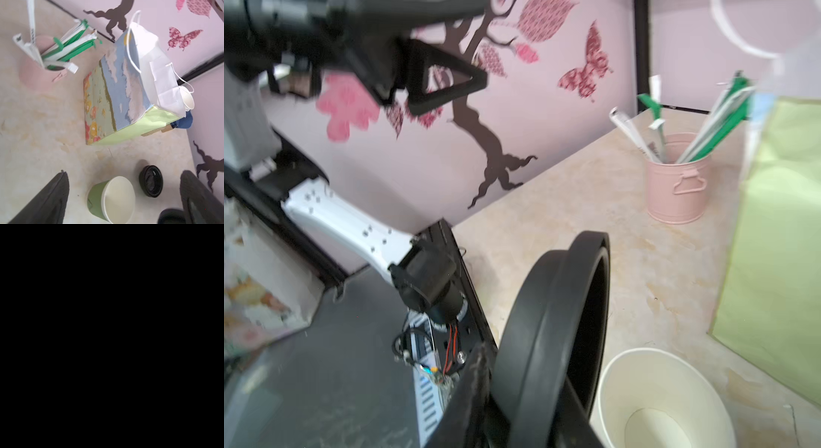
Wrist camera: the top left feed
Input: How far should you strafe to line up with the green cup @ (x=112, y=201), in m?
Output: About 0.022 m left, I think.
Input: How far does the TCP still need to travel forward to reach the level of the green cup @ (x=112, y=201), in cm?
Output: Around 13.6 cm forward.
